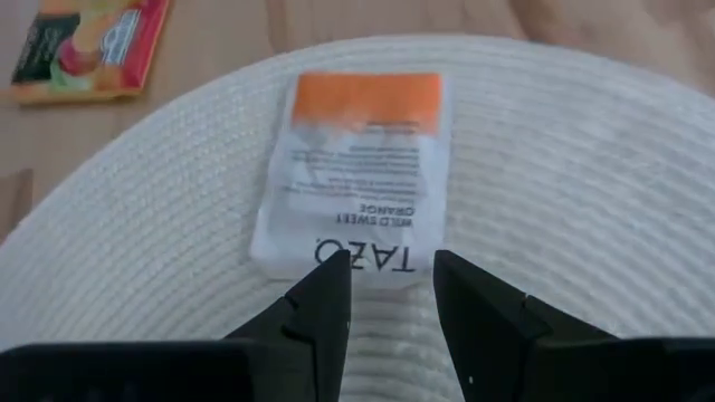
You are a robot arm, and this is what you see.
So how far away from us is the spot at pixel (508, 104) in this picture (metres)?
0.134 metres

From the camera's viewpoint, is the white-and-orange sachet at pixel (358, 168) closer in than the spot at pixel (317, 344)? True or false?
False

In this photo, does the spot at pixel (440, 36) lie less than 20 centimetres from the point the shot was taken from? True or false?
True

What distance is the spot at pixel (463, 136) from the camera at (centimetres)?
13.4 centimetres

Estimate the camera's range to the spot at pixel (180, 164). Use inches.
6.0 inches

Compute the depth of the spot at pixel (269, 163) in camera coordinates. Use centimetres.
14.4 centimetres

